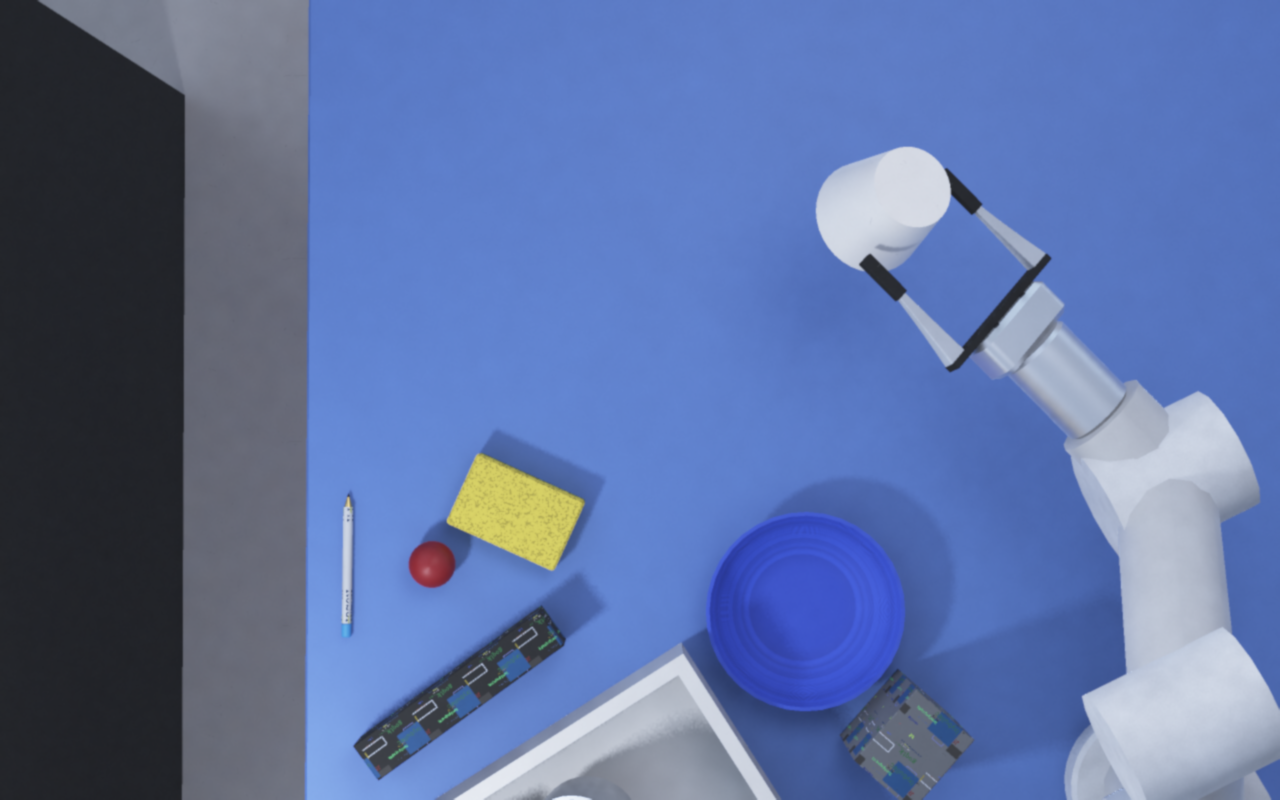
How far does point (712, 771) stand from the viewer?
1760 mm

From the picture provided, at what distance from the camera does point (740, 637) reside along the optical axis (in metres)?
1.751

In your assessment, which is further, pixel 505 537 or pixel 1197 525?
pixel 505 537

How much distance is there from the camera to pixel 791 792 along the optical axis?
5.786 feet

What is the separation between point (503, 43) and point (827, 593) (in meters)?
0.547

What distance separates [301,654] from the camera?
8.790ft

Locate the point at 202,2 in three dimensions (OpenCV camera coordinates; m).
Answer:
(-0.570, -0.518, 2.674)

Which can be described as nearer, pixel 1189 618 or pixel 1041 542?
pixel 1189 618

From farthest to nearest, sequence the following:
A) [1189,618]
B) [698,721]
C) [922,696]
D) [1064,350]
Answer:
1. [698,721]
2. [922,696]
3. [1064,350]
4. [1189,618]

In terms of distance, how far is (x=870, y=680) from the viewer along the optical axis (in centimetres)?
172.7

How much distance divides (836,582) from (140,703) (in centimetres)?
105.4

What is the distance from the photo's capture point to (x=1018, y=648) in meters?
1.763

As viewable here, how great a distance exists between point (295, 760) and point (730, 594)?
1.113m

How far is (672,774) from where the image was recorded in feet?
5.776

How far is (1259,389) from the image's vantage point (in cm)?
176.1

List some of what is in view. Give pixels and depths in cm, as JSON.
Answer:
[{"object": "bowl", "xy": [805, 611], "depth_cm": 175.9}, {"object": "cup", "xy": [882, 206], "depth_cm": 148.8}]

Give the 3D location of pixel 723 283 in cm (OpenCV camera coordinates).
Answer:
(7.2, -10.0, 176.1)

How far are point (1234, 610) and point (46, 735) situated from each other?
1158 mm
